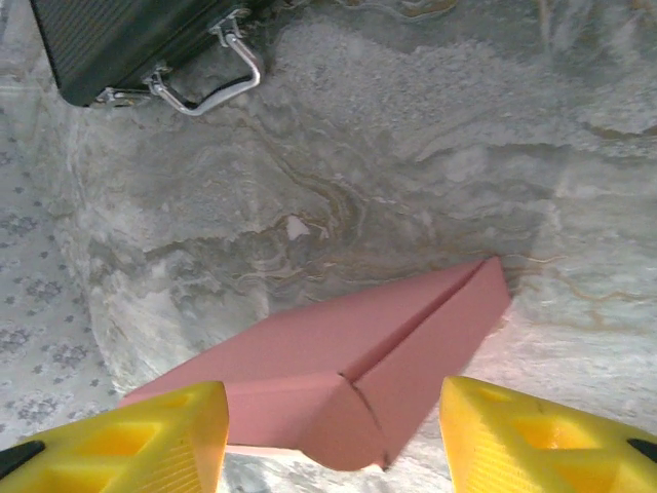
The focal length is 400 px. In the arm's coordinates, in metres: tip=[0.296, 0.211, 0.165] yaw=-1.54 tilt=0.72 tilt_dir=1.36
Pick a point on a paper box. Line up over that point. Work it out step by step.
Paper box: pixel (349, 354)
Spot straight below the gripper: (522, 251)
Error right in the picture ≈ -0.028 m
Error up in the picture ≈ -0.017 m
Picture right, in the arm's axes = (cos(yaw), sin(yaw)) = (cos(-1.54), sin(-1.54)) = (0.031, -1.000)
Picture up, in the arm's axes = (-sin(yaw), cos(yaw)) = (1.000, 0.031)
Move = error right × picture right + error up × picture up = -0.028 × (0.031, -1.000) + (-0.017) × (1.000, 0.031) = (-0.018, 0.027) m
Target = tip + move = (0.296, 0.211) + (-0.018, 0.027) = (0.278, 0.238) m
Length of the move = √((-0.018)² + 0.027²) = 0.032 m
Lined up already (within 0.02 m)? 0.032 ≥ 0.02, so no
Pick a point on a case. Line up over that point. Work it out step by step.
Case: pixel (123, 41)
Spot straight below the gripper: (522, 251)
Error right in the picture ≈ -0.241 m
Error up in the picture ≈ 0.121 m
Picture right, in the arm's axes = (cos(yaw), sin(yaw)) = (cos(-1.54), sin(-1.54)) = (0.031, -1.000)
Picture up, in the arm's axes = (-sin(yaw), cos(yaw)) = (1.000, 0.031)
Move = error right × picture right + error up × picture up = -0.241 × (0.031, -1.000) + 0.121 × (1.000, 0.031) = (0.114, 0.245) m
Target = tip + move = (0.296, 0.211) + (0.114, 0.245) = (0.410, 0.456) m
Length of the move = √(0.114² + 0.245²) = 0.270 m
Lined up already (within 0.02 m)? 0.270 ≥ 0.02, so no
